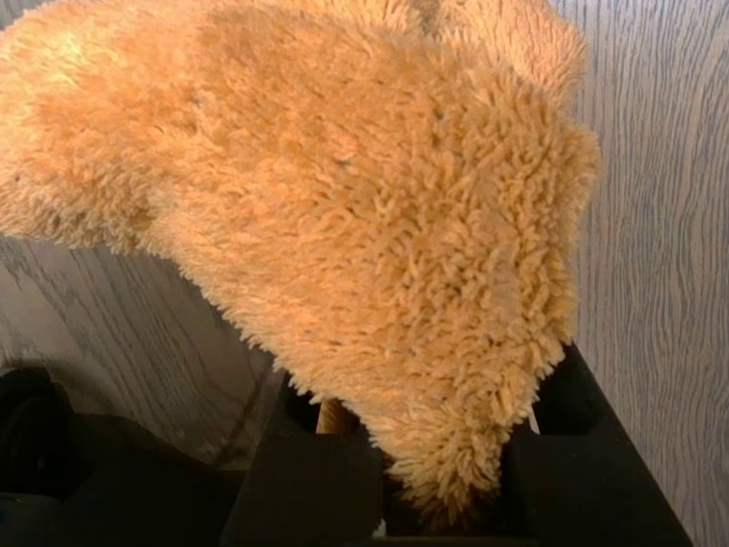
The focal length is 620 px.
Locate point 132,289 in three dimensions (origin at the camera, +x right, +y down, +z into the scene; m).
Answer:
(-0.176, 0.012, 0.472)

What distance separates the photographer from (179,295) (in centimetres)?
47.7

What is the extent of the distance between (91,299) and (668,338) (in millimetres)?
449

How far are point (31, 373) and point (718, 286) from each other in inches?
21.04

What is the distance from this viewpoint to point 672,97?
40.0 cm

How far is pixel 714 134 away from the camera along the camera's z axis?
0.411 metres

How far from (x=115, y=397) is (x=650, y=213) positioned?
0.443 m

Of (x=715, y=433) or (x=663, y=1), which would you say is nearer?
(x=663, y=1)

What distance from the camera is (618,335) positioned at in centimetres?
48.4

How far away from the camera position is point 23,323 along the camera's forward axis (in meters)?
0.484

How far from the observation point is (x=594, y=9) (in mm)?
377

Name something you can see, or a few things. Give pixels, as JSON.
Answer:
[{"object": "orange fuzzy cloth", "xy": [329, 155]}]

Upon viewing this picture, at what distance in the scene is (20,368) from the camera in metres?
0.480

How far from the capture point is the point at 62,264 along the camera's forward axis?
1.521 ft

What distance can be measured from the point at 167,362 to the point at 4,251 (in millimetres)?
145

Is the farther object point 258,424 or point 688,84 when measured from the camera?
point 258,424

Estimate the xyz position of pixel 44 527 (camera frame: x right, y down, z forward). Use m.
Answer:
(-0.182, 0.144, 0.354)
